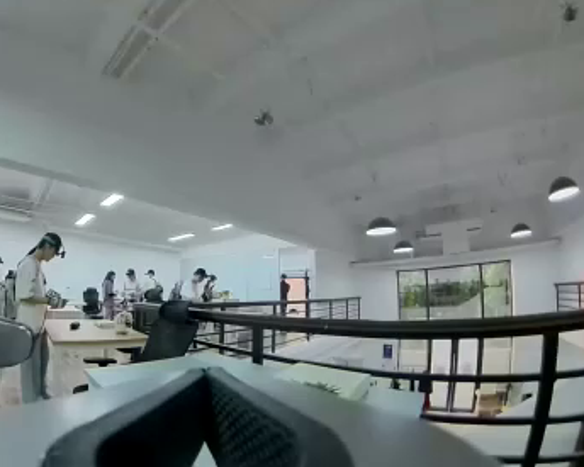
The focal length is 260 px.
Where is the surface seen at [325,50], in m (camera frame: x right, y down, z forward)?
(0.472, -1.983, 2.603)

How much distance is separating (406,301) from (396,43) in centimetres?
671.8

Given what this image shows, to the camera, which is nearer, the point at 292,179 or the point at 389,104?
the point at 389,104

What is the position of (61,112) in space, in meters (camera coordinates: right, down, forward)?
(-2.004, -1.190, 1.606)

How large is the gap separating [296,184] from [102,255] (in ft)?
18.25

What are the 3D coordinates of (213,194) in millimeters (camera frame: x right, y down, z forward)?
(-1040, -541, 3335)

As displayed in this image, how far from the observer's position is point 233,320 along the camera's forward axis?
1513 mm

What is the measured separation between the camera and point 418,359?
7398 mm

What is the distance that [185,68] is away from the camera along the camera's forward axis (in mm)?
2450

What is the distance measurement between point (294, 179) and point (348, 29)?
9.865 ft

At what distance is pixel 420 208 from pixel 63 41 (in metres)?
7.66

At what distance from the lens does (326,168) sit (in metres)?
5.13

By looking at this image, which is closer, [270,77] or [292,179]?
[270,77]

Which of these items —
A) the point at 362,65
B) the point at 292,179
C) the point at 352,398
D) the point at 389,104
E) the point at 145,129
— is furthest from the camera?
the point at 292,179

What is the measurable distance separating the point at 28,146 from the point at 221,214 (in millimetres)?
2490

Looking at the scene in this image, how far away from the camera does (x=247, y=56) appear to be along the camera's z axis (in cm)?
252.0

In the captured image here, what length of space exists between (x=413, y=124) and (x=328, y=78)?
5.690 feet

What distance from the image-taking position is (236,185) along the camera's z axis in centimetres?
373.4

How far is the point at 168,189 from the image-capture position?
2.70m

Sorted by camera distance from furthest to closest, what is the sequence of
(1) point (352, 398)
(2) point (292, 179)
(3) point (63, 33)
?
1. (2) point (292, 179)
2. (3) point (63, 33)
3. (1) point (352, 398)

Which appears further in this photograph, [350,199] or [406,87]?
[350,199]

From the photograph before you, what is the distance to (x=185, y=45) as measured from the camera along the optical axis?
2169 millimetres

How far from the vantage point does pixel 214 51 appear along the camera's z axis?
235.1cm
